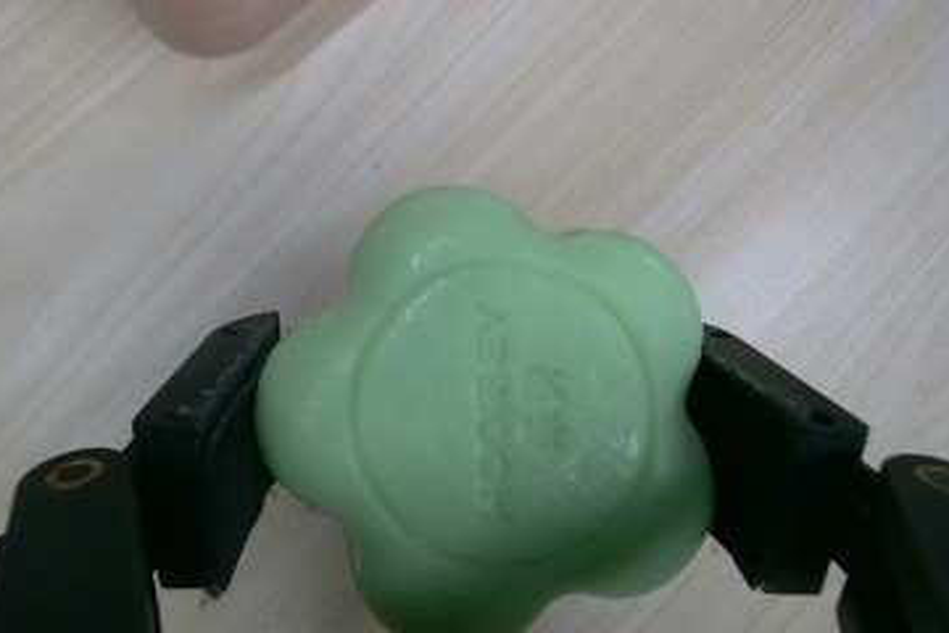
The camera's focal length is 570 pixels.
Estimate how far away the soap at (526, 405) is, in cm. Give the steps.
True span ≈ 5.5 cm
Endpoints: (259, 424), (683, 394)
Span in the image = √((683 - 259)² + (424 - 394)²) = 425 px
Depth = focal length × true span / span in the image = 570 × 5.5 / 425 = 7.4 cm
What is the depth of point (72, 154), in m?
0.140
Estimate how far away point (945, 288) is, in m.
0.144
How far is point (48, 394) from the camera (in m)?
0.136
